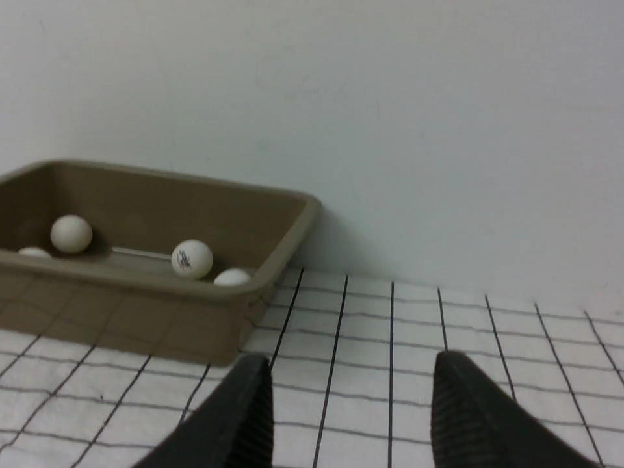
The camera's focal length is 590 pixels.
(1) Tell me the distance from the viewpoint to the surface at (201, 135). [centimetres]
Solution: approx. 61.6 centimetres
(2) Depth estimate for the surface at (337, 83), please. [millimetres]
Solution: approx. 565 millimetres
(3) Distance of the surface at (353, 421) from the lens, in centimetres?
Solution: approx. 42.5 centimetres
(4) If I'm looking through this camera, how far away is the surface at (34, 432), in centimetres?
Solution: approx. 40.0 centimetres
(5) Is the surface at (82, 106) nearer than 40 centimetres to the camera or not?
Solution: no
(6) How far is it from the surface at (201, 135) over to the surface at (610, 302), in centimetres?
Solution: approx. 45.1 centimetres
